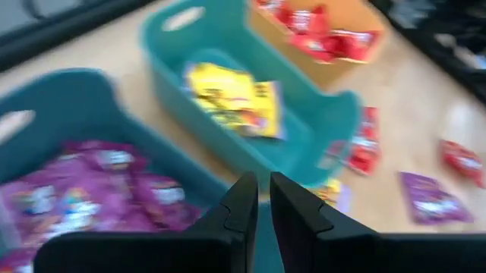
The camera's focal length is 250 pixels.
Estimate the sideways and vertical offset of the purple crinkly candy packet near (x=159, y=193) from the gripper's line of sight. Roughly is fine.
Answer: Left: 8 cm, down: 5 cm
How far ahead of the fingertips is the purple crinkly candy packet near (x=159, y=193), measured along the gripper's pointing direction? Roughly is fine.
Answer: Roughly 7 cm
